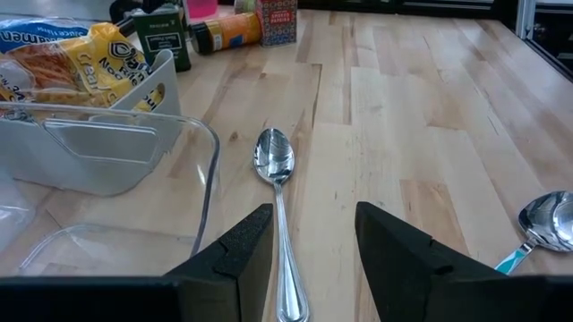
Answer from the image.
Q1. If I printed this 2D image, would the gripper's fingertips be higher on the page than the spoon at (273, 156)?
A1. No.

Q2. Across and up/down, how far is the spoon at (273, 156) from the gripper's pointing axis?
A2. Left by 25mm, down by 30mm.

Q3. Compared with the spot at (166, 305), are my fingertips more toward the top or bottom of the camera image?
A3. Top.

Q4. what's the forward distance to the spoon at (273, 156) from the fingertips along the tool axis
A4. 159mm.

